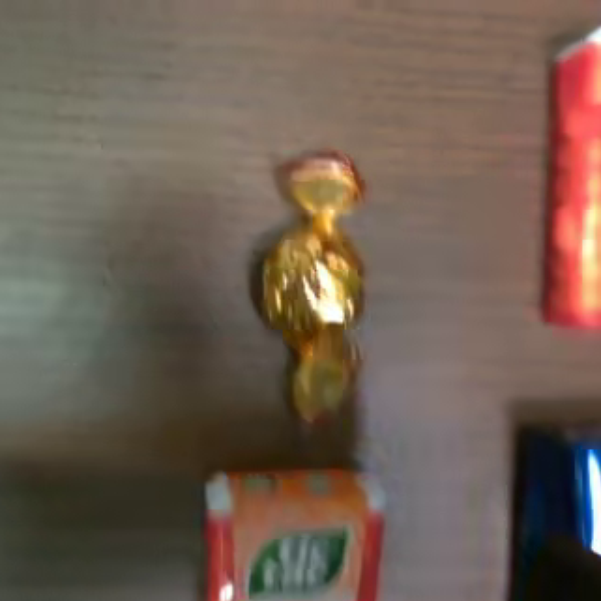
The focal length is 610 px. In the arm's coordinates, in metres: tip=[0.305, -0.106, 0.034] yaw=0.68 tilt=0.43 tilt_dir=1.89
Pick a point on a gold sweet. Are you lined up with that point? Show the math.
Gold sweet: at (311, 281)
Going straight down, the gripper lands at: (185, 481)
Error right in the picture ≈ 0.024 m
Error up in the picture ≈ 0.046 m
Picture right, in the arm's axes = (cos(yaw), sin(yaw)) = (cos(0.68), sin(0.68)) = (0.778, 0.629)
Picture up, in the arm's axes = (-sin(yaw), cos(yaw)) = (-0.629, 0.778)
Move = error right × picture right + error up × picture up = 0.024 × (0.778, 0.629) + 0.046 × (-0.629, 0.778) = (-0.010, 0.051) m
Goal = tip + move = (0.305, -0.106) + (-0.010, 0.051) = (0.295, -0.055) m
Distance to move = √((-0.010)² + 0.051²) = 0.052 m
Lined up (within 0.02 m)? 0.052 ≥ 0.02, so no
